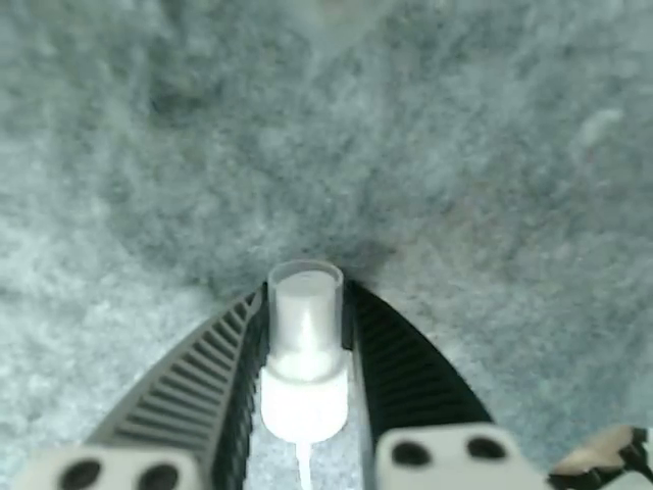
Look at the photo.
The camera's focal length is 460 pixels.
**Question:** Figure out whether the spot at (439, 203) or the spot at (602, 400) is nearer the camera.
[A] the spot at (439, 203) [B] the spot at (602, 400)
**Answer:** A

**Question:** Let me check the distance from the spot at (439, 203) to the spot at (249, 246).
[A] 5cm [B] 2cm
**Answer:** A

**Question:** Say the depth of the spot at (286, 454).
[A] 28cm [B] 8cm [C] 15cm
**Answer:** C

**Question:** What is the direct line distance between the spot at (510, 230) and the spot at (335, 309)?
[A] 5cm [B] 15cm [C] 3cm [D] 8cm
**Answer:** A

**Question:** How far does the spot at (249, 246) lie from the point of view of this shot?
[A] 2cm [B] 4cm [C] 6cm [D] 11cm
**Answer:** D

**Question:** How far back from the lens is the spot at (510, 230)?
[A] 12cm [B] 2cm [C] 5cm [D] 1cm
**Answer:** A

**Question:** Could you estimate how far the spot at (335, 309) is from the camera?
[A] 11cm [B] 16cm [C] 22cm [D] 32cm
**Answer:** A

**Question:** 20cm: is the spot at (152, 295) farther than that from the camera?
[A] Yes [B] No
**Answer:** B

